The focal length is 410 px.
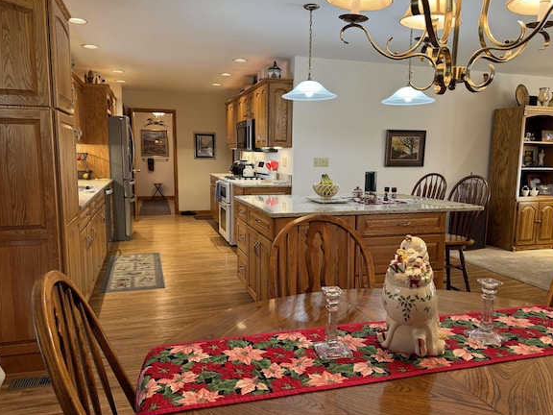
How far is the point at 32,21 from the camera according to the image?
2196 millimetres

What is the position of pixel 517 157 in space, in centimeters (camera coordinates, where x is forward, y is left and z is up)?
(536, -318, 66)

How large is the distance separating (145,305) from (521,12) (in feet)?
10.5

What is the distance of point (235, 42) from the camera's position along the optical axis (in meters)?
4.30

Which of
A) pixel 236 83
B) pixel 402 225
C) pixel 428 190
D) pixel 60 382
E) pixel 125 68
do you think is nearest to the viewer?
pixel 60 382

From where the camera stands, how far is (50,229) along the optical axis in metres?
2.33

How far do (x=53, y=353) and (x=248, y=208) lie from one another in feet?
8.74

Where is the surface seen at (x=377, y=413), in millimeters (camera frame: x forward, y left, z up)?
(811, -201, -409)

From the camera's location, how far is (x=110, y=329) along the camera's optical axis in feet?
9.67

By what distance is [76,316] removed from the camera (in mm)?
1023

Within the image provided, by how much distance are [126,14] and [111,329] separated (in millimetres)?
2535

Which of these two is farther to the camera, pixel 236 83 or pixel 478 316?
pixel 236 83

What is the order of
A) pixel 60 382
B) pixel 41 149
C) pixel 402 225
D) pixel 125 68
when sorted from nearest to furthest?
pixel 60 382 < pixel 41 149 < pixel 402 225 < pixel 125 68

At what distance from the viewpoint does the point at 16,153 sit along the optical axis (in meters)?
2.24

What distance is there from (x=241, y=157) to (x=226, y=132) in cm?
93

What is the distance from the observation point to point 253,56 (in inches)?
193

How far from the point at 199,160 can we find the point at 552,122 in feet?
19.8

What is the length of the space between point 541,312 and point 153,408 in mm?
1244

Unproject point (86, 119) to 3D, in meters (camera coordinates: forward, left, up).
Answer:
(5.57, 2.53, 1.17)

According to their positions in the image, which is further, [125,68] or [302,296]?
[125,68]

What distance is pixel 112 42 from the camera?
441 centimetres

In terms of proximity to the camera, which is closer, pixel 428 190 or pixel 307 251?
pixel 307 251

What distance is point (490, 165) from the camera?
575 centimetres
